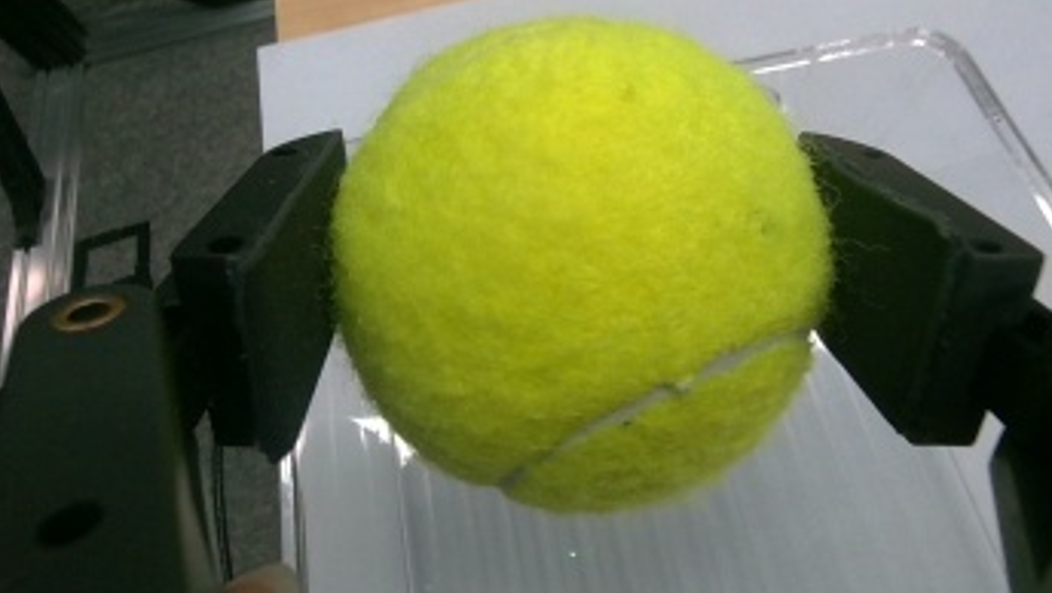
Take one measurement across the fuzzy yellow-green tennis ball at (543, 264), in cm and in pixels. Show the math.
Actual size ≈ 6.8 cm
Opposite edges: (334, 264), (830, 264)
Size in pixels = 830 - 334 = 496 px
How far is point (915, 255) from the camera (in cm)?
8.2
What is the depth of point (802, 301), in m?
0.086
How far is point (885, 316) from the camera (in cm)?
8.7
